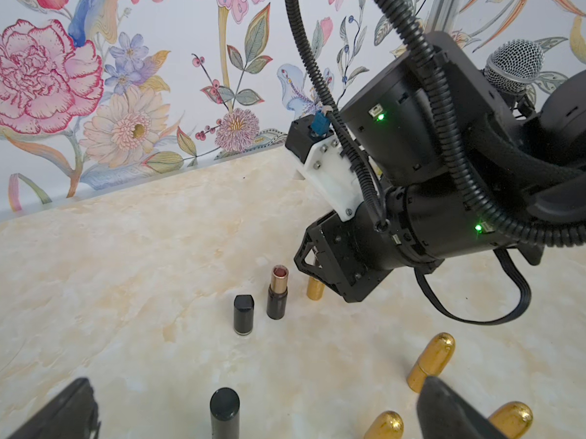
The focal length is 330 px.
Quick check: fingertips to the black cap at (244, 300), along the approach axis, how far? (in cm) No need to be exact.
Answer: 19 cm.
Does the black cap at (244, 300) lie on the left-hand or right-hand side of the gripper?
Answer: The black cap at (244, 300)? left.
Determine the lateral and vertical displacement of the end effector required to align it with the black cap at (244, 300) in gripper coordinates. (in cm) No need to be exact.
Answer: Move the gripper 1 cm to the left and 13 cm down.
